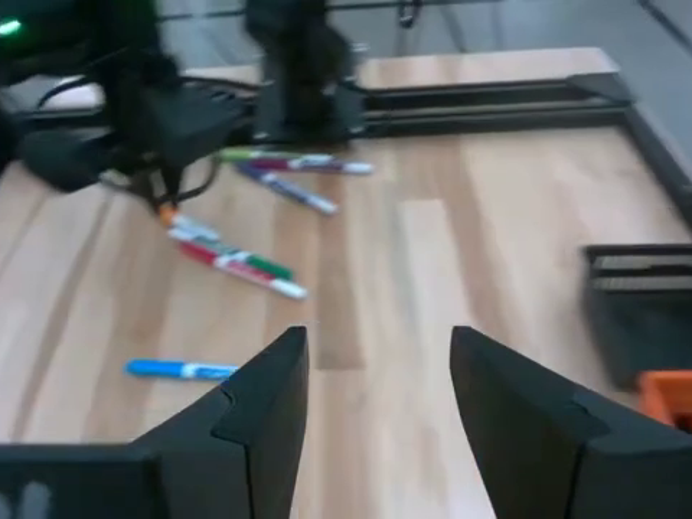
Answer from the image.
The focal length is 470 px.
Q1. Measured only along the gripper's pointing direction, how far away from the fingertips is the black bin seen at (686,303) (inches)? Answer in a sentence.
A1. The gripper's remaining advance to be level with the black bin seen at (686,303) is 10.2 inches.

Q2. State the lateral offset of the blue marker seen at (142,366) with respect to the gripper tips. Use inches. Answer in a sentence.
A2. The side-to-side move that centers the gripper on the blue marker seen at (142,366) is 6.4 inches left.

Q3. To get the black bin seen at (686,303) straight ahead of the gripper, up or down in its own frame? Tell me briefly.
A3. Move down.

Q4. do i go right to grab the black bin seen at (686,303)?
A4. yes

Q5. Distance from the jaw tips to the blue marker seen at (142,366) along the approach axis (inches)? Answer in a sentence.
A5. The along-axis distance from the fingertips to the blue marker seen at (142,366) works out to 8.8 inches.

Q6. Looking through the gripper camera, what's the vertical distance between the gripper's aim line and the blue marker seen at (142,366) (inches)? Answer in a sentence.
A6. In the gripper frame, the vertical correction needed to align with the blue marker seen at (142,366) is 6.0 inches down.

